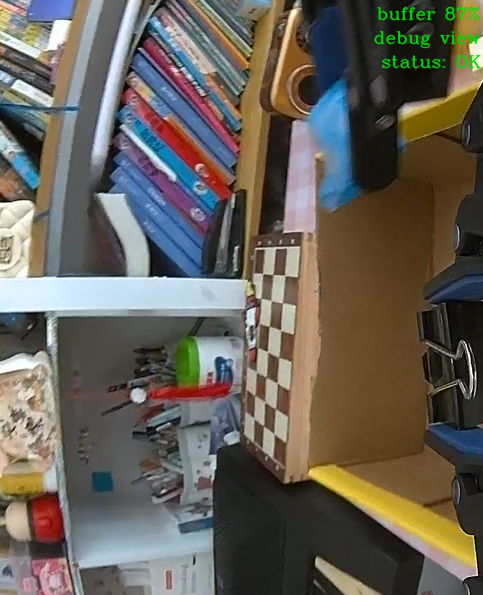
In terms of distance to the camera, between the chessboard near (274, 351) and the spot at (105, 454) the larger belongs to the spot at (105, 454).
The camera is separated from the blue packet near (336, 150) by 17.4 cm.
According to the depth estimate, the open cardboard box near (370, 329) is 34.9 cm from the camera.
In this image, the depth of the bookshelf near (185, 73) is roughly 67.1 cm.
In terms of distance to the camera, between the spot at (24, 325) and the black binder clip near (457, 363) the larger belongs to the spot at (24, 325).
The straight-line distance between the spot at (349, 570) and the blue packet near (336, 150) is 43.3 cm.
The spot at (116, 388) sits 80.3 cm from the camera.
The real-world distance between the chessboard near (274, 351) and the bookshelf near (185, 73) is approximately 44.3 cm.
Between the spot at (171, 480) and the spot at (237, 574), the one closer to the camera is the spot at (237, 574).
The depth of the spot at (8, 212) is 54.2 cm.
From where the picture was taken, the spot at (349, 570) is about 43.2 cm away.
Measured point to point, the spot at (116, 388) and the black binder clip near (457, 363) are 75.0 cm apart.
